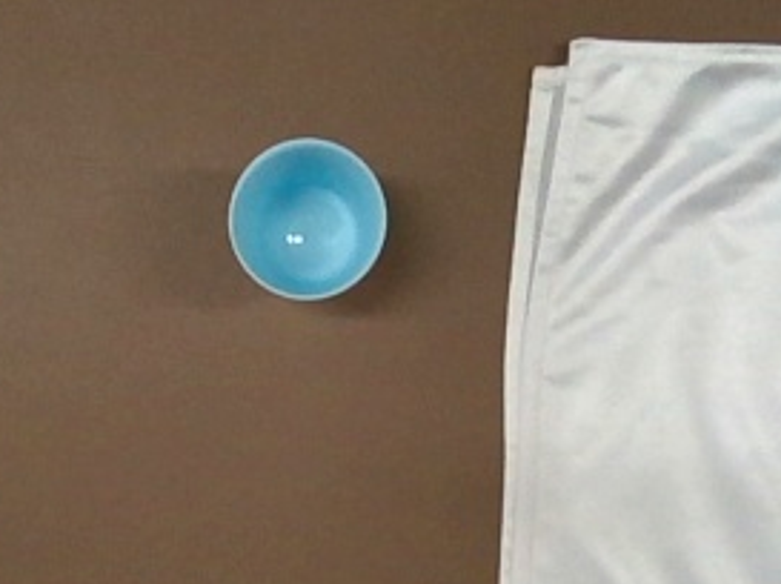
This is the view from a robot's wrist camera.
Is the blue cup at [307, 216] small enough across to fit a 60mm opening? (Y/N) N
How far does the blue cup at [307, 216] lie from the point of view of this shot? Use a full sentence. The camera's distance to the blue cup at [307, 216] comes out to 604mm.
